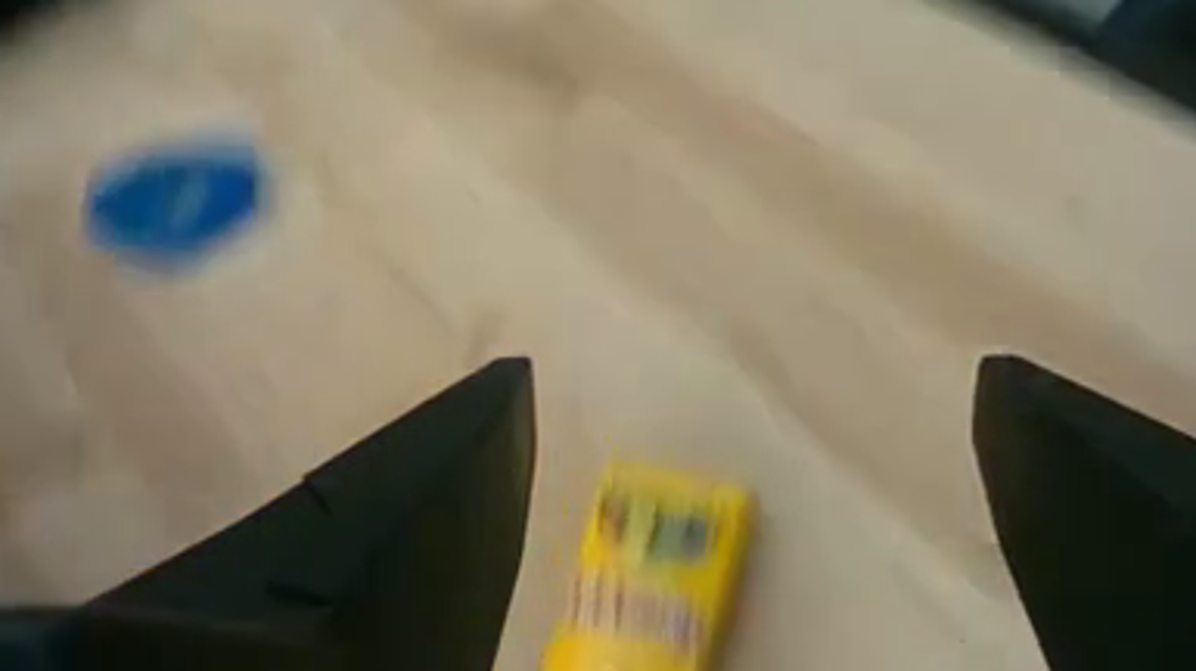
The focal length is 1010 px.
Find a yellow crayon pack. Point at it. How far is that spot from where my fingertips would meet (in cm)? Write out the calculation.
Where the fingertips would meet: pixel (764, 394), depth ≈ 11.0 cm
Yellow crayon pack: pixel (632, 653), depth ≈ 20.4 cm
Forward = object depth - fingertip depth = 20.4 - 11.0 = 9.4 cm
Right of the fingertips ≈ -1.8 cm
Down from the fingertips ≈ 7.0 cm
Straight-line distance = √(forward² + right² + down²) = √(9.4² + (-1.8)² + 7.0²) = 11.9 cm
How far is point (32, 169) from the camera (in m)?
0.356
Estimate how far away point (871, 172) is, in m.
0.290
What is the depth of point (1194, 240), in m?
0.259
